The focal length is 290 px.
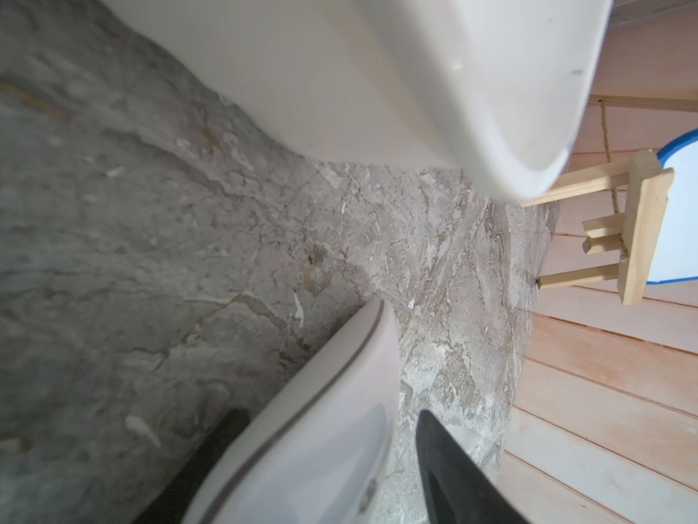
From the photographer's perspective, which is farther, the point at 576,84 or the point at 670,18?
the point at 670,18

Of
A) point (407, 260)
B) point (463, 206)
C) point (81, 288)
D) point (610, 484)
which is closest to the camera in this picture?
point (81, 288)

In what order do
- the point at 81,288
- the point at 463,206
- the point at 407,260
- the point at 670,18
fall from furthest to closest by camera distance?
the point at 670,18 → the point at 463,206 → the point at 407,260 → the point at 81,288

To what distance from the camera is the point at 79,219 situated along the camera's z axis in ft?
0.197

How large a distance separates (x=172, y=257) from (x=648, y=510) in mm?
584

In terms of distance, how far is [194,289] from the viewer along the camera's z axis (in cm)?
8.0

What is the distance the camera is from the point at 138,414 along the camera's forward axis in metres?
0.074

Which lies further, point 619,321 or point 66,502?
point 619,321

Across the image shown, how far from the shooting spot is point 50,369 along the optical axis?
60 mm

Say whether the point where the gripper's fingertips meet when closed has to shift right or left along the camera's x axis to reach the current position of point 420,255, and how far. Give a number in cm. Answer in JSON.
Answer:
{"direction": "right", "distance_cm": 4.5}

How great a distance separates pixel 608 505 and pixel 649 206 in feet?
1.287

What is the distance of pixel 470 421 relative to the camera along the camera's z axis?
28.9cm

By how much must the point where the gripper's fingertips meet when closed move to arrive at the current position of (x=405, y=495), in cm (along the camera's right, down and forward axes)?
(4.4, 10.1, 11.1)

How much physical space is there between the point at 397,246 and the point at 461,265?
8.4cm

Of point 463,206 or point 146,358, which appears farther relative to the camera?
point 463,206

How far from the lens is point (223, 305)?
8.7 centimetres

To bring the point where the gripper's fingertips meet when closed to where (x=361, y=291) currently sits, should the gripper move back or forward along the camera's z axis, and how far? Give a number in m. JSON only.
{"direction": "forward", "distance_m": 0.039}

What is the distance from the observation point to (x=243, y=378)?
0.316 ft

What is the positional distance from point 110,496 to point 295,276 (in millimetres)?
74

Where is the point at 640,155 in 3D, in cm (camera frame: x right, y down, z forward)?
(19.5, -6.6, 20.7)

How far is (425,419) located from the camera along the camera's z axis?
89mm

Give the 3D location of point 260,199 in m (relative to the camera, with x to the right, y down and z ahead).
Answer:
(-0.028, -0.018, 0.090)

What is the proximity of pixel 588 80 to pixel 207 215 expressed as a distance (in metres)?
0.105

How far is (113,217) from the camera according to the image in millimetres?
64

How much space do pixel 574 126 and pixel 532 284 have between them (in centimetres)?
36.9

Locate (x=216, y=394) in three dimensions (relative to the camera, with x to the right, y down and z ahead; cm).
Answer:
(-4.2, 3.9, 9.0)

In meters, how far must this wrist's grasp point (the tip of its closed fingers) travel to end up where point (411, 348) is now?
0.093
